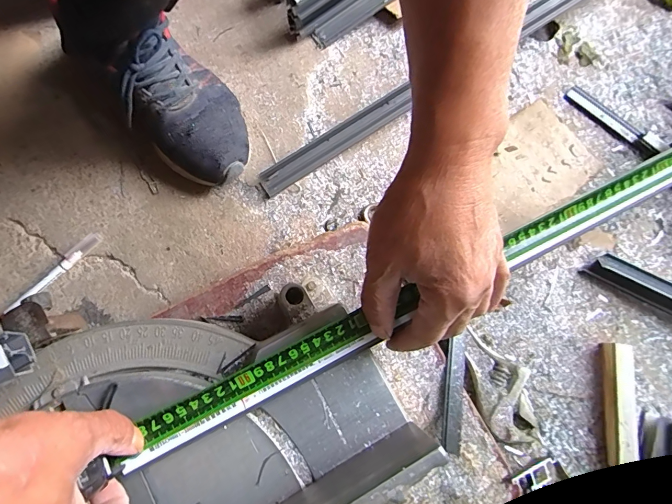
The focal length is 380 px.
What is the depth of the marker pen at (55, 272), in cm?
43.1
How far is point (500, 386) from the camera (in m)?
0.399
